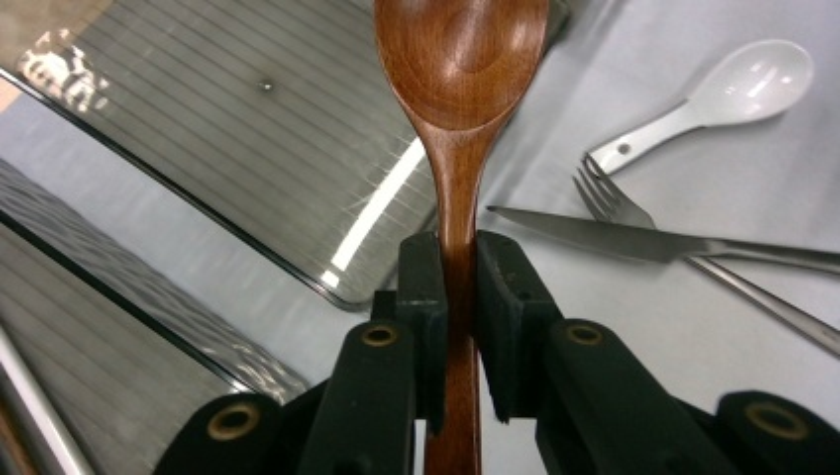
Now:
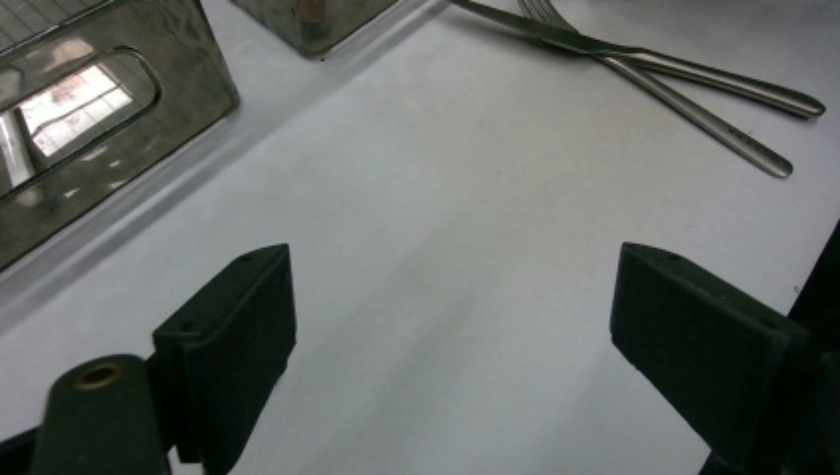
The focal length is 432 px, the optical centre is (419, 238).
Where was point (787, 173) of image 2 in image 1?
out of view
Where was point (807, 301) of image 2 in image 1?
out of view
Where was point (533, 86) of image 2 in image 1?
[611, 304]
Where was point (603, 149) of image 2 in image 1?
[692, 375]
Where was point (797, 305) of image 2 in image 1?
out of view
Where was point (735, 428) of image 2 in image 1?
on the gripper
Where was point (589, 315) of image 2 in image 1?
out of view
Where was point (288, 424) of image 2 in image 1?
out of view
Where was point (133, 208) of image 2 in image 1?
out of view
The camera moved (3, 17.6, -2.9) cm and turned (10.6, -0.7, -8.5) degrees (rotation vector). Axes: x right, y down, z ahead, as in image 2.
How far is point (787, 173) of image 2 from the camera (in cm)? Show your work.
Match in image 1: out of view, so can't triangulate
Depth ≈ 22.6 cm
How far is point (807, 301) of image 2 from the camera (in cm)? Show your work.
Match in image 1: out of view, so can't triangulate
Depth ≈ 19.9 cm
